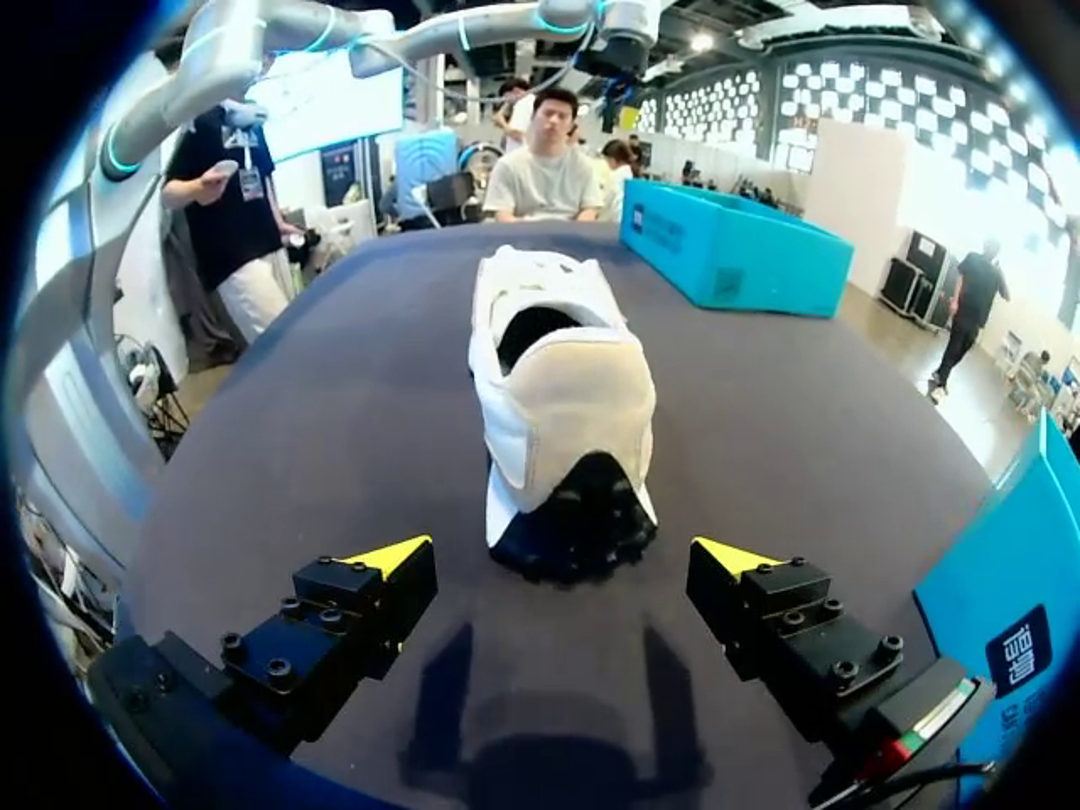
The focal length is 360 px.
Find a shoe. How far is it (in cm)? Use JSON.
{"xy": [557, 361], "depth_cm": 11.9}
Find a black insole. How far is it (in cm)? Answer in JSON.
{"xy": [527, 321], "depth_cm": 18.5}
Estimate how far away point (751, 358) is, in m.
0.345
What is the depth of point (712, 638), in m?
0.143
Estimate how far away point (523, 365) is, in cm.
12.5
